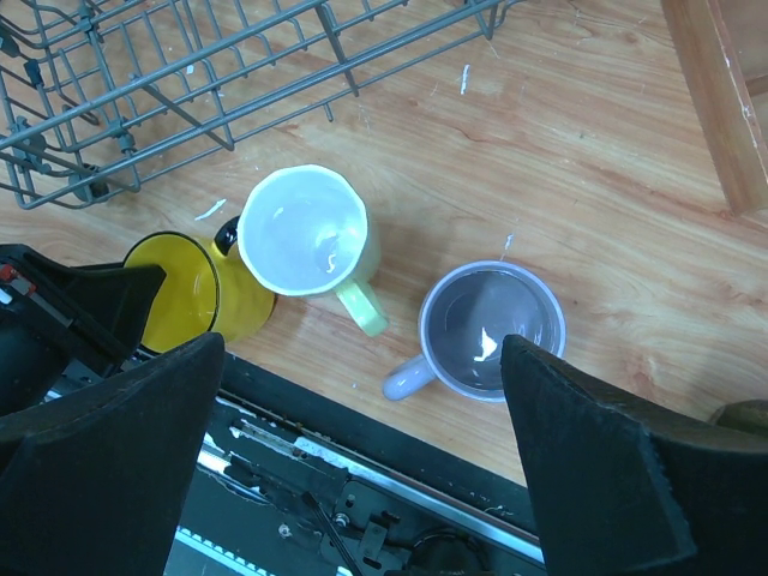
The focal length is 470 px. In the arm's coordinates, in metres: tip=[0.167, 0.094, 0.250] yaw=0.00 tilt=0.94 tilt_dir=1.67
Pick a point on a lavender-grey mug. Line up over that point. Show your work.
Lavender-grey mug: at (486, 300)
Going straight down, the gripper lands at: (412, 328)
Gap right in the picture ≈ 0.060 m
Gap up in the picture ≈ 0.023 m
Picture right, in the arm's axes = (cos(yaw), sin(yaw)) = (cos(0.00), sin(0.00)) = (1.000, 0.000)
Picture up, in the arm's axes = (-sin(yaw), cos(yaw)) = (0.000, 1.000)
Move = gap right × picture right + gap up × picture up = 0.060 × (1.000, 0.000) + 0.023 × (0.000, 1.000) = (0.060, 0.023) m
Target = tip + move = (0.167, 0.094) + (0.060, 0.023) = (0.227, 0.117) m
Length of the move = √(0.060² + 0.023²) = 0.064 m
Lined up before the move (within 0.02 m)? 0.064 ≥ 0.02, so no
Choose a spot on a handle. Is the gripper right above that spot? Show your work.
Handle: at (355, 294)
Going straight down, the gripper lands at: (412, 328)
Gap right in the picture ≈ -0.029 m
Gap up in the picture ≈ 0.023 m
Picture right, in the arm's axes = (cos(yaw), sin(yaw)) = (cos(0.00), sin(0.00)) = (1.000, 0.000)
Picture up, in the arm's axes = (-sin(yaw), cos(yaw)) = (0.000, 1.000)
Move = gap right × picture right + gap up × picture up = -0.029 × (1.000, 0.000) + 0.023 × (0.000, 1.000) = (-0.029, 0.023) m
Target = tip + move = (0.167, 0.094) + (-0.029, 0.023) = (0.138, 0.117) m
Length of the move = √((-0.029)² + 0.023²) = 0.037 m
Lined up (within 0.02 m)? 0.037 ≥ 0.02, so no
